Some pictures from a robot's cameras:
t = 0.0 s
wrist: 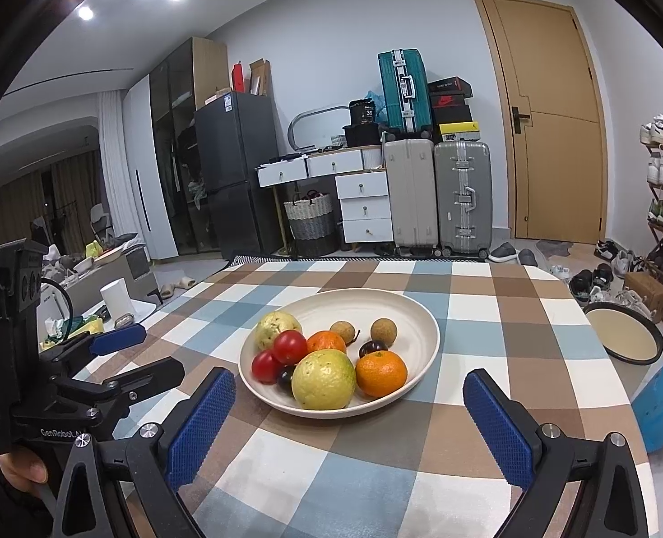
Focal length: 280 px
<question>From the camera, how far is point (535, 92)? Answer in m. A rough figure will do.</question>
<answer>1.34 metres</answer>
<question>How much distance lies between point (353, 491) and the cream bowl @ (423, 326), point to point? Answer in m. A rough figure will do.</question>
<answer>0.18 metres</answer>
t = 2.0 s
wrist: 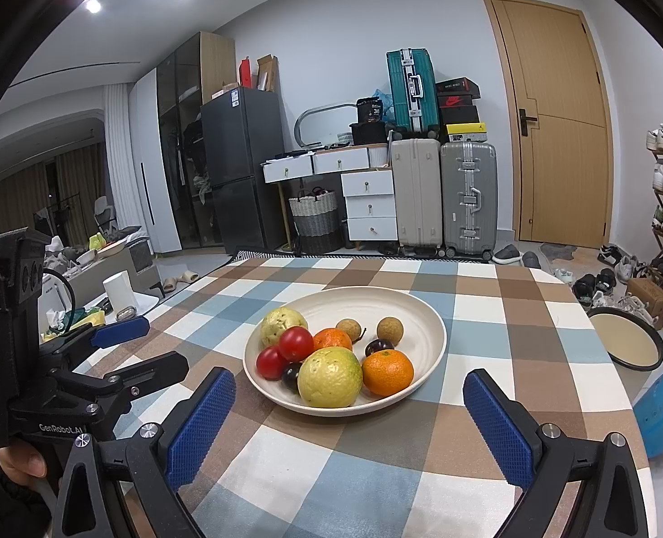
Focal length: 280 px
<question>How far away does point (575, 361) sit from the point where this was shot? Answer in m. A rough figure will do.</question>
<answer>0.18 metres</answer>
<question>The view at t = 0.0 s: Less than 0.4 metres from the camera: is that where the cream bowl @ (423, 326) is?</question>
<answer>Yes</answer>
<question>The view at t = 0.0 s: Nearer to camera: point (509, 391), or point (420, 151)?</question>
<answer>Point (509, 391)</answer>
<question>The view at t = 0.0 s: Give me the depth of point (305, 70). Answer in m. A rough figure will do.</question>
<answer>1.94 metres</answer>
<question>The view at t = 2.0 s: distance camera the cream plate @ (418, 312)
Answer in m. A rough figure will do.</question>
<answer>0.29 metres</answer>
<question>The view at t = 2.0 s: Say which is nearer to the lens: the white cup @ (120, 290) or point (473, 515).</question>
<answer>Point (473, 515)</answer>
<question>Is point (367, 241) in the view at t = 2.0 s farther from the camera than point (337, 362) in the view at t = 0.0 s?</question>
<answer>Yes</answer>
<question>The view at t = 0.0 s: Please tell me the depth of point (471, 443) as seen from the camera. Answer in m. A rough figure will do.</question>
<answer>0.15 metres</answer>
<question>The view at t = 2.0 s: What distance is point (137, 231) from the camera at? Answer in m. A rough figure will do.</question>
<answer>1.63 metres</answer>
